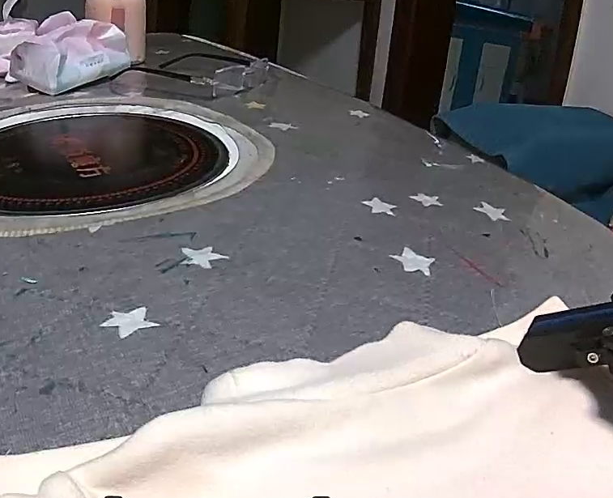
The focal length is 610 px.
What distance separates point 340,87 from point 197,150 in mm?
2488

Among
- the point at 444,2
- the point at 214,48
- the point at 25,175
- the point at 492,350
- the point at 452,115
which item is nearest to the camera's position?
the point at 492,350

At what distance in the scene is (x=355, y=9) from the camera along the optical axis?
8.631ft

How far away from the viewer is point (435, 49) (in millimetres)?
2562

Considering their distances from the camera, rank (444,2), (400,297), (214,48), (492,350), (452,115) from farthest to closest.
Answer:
(444,2)
(452,115)
(214,48)
(400,297)
(492,350)

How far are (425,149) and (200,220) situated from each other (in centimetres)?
27.0

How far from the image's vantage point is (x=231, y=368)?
0.784ft

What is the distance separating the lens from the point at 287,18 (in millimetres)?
3029

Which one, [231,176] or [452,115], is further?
[452,115]

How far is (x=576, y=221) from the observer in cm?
45.8

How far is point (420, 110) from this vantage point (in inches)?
105.67

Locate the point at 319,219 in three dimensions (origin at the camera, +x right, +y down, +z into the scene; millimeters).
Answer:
(8, -19, 378)

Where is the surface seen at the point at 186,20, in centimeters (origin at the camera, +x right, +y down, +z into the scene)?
(-76.8, -161.2, 393.1)

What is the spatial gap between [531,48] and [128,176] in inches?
139.40

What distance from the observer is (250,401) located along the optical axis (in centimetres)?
18.6

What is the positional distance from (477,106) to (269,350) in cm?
126.3

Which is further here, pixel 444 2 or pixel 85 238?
pixel 444 2

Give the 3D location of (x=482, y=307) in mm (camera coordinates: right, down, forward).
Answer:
(94, 28, 311)

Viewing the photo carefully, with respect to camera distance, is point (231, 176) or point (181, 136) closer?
point (231, 176)

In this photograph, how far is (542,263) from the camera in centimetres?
37.4

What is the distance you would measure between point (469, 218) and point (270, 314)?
0.651 ft

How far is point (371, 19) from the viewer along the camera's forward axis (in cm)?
253.6

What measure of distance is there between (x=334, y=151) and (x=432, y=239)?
0.511 ft
